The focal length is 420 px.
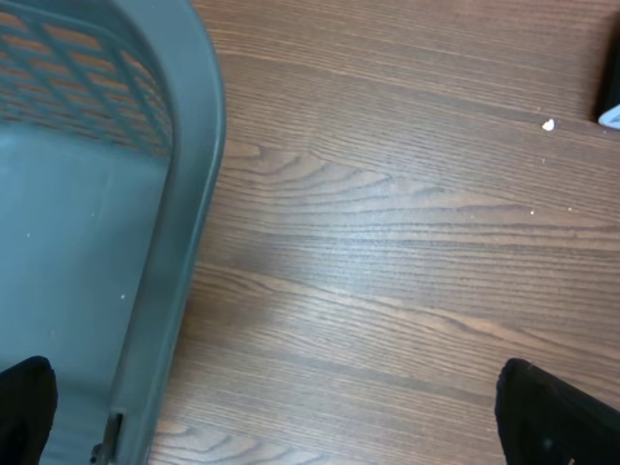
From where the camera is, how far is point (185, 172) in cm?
12.9

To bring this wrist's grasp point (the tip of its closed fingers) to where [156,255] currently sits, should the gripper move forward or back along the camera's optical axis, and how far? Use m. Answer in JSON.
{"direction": "forward", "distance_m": 0.032}

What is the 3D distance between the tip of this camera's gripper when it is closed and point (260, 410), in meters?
0.35

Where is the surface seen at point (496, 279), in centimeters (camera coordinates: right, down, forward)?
(18.4, 4.7, 43.4)

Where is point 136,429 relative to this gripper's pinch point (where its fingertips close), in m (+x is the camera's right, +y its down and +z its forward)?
(-0.045, 0.028, 0.033)

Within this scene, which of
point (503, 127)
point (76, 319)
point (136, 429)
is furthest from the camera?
point (503, 127)

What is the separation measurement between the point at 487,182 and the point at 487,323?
140 millimetres

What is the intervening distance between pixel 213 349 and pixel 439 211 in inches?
10.33

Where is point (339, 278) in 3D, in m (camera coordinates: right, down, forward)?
(0.028, 0.045, 0.419)

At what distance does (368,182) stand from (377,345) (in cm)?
16.1

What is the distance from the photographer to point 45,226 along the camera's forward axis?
39.0 centimetres

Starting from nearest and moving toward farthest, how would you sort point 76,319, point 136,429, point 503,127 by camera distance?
point 136,429 → point 76,319 → point 503,127

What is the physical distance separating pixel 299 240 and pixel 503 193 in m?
0.21

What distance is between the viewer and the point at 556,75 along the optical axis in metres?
0.44

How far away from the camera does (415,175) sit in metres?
0.43

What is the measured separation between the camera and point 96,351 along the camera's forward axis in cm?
39.3

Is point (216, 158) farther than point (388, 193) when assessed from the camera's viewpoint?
No

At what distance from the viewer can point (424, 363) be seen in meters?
0.43

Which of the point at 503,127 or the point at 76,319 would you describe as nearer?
the point at 76,319

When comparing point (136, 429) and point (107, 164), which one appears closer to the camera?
point (136, 429)

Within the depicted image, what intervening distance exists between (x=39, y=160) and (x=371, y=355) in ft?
1.25

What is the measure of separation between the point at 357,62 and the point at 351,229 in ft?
0.55

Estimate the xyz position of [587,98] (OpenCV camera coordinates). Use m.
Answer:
(0.276, -0.134, 0.444)

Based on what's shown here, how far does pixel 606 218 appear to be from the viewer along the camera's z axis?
17.50 inches

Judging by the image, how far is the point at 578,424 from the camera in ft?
0.24

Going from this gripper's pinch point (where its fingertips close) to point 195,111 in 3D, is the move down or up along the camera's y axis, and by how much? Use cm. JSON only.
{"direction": "up", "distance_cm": 7.2}

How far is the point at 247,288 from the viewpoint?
0.41 metres
